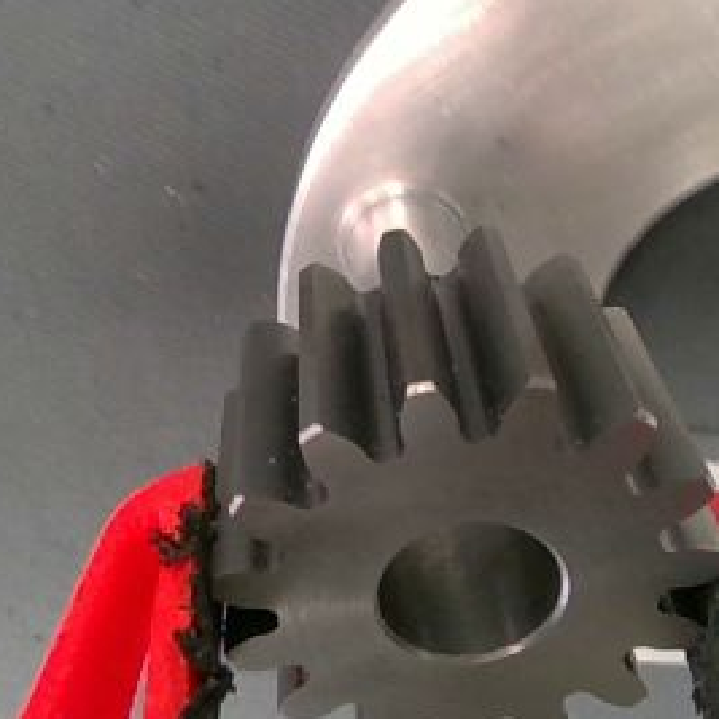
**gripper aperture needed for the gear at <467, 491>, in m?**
0.04 m

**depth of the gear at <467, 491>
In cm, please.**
8 cm

